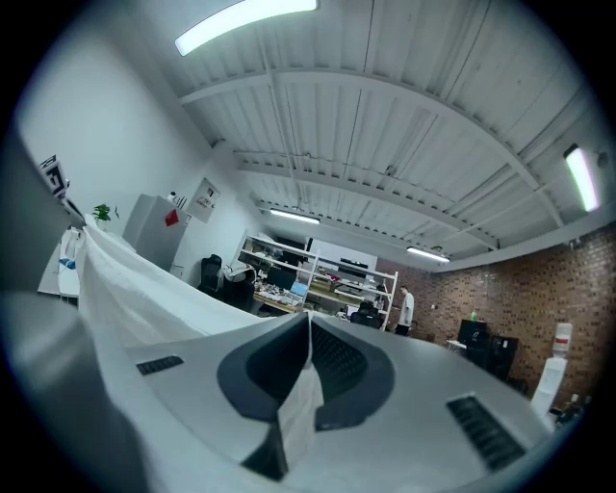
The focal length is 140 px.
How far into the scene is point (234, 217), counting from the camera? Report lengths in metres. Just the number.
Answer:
2.91
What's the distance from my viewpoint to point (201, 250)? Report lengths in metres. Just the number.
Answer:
2.05
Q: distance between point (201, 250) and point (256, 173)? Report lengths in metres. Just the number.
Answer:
1.60
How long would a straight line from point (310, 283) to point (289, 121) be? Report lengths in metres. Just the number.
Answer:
2.84
